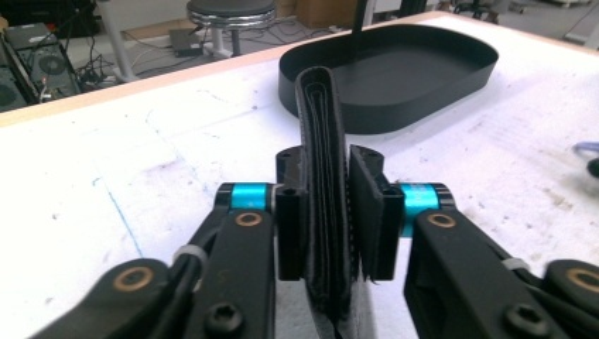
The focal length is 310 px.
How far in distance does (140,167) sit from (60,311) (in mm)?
108

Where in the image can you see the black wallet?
(324, 170)

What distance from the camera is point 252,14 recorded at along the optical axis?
1.025m

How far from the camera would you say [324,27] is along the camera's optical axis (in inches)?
101.31

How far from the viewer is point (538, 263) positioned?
7.15 inches

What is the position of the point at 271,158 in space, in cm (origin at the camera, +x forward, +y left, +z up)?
(24.5, 2.2, 0.9)

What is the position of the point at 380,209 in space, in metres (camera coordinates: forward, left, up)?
(0.079, -0.021, -0.010)

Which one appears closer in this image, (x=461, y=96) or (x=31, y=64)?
(x=461, y=96)

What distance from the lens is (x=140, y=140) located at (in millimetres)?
255

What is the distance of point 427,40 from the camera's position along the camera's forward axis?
1.452 ft

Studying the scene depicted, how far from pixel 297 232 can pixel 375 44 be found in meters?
0.404

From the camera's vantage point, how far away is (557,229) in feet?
0.664

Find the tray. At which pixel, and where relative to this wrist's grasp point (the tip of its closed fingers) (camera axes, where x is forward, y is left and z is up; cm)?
[424, 67], offset (28.9, -15.5, 14.3)

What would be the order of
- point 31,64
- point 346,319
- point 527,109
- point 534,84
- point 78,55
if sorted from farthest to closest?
point 78,55 → point 31,64 → point 534,84 → point 527,109 → point 346,319

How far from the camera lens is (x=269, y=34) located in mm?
2405

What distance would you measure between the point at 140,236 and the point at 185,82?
20.7 centimetres

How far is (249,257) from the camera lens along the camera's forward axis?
6.1 centimetres

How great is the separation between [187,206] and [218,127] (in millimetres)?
94
